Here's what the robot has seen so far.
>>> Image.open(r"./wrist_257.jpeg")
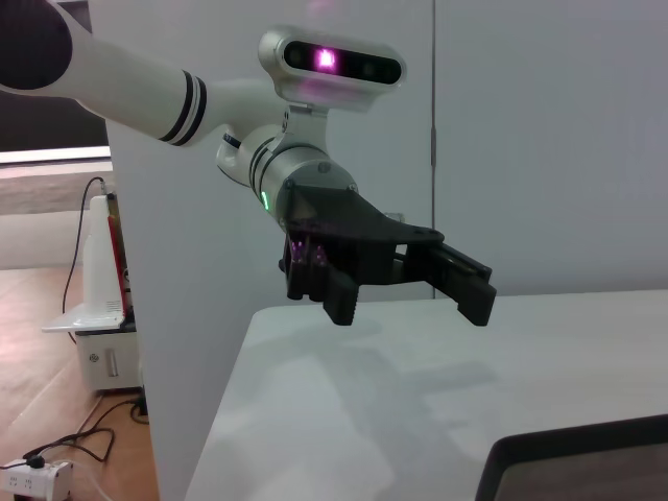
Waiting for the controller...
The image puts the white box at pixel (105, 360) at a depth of 89.9 in.
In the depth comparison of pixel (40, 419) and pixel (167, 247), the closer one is pixel (167, 247).
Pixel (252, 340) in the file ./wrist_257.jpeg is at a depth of 25.0 in.
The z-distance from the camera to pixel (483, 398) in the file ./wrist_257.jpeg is 20.0 in.
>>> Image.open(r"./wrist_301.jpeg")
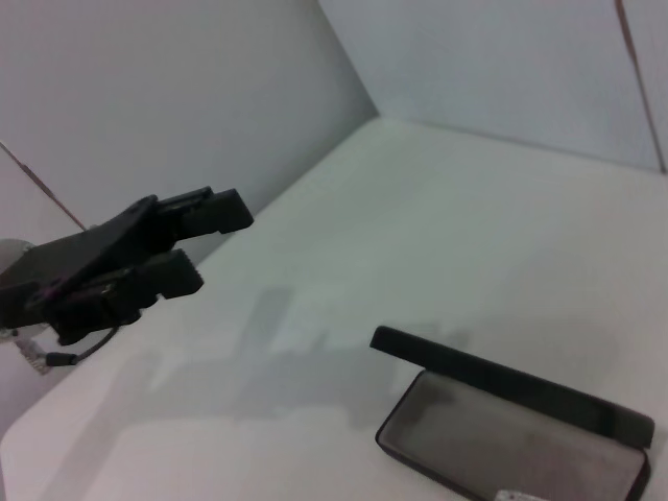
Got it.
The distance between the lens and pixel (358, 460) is 17.2 in.
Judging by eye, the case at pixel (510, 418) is 15.8 in from the camera.
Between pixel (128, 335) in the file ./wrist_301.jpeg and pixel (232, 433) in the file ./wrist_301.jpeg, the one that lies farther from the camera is pixel (128, 335) in the file ./wrist_301.jpeg.
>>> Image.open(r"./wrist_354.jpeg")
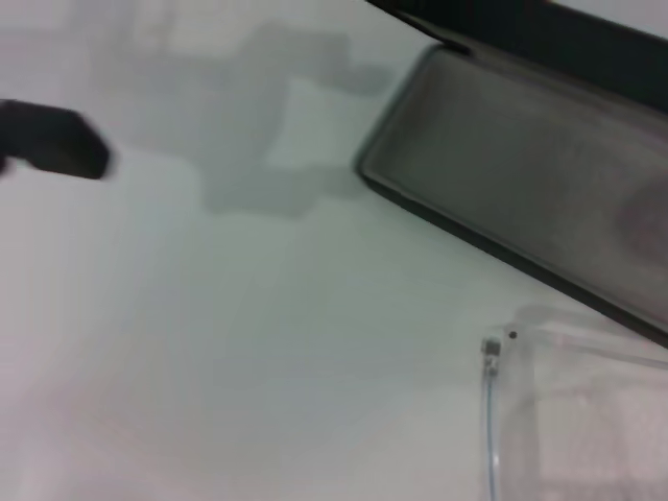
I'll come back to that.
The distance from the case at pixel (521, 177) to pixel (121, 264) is 7.1 in.
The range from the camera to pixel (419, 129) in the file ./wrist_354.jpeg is 10.0 in.
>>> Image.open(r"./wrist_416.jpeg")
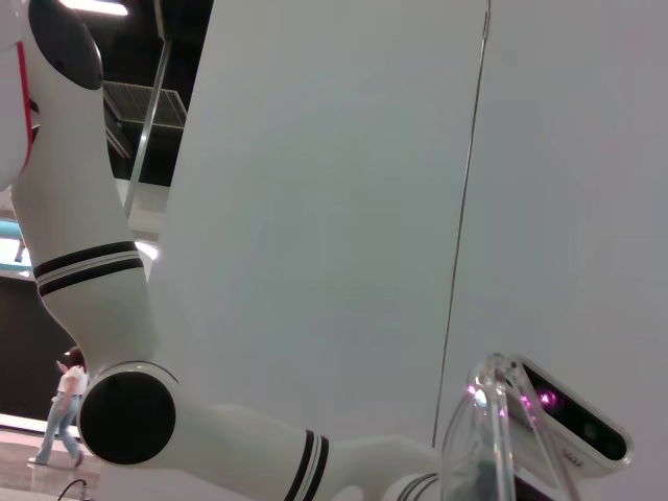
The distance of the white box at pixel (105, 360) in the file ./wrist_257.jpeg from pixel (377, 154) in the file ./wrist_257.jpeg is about 73.3 in.
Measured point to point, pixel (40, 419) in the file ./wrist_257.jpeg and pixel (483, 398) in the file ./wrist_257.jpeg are 78.4 in apart.
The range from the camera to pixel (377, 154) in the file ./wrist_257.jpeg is 28.4 in.
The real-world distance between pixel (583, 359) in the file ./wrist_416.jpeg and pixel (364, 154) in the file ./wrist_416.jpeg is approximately 14.9 in.
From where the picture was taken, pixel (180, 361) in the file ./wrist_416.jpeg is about 30.2 in away.
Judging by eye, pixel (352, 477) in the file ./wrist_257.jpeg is 16.0 in from the camera.
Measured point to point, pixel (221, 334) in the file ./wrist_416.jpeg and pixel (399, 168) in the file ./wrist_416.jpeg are 12.5 in apart.
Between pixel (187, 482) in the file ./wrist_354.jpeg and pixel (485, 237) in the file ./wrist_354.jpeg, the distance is 5.8 in.
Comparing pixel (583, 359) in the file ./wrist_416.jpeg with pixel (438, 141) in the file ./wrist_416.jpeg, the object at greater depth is pixel (438, 141) in the file ./wrist_416.jpeg.
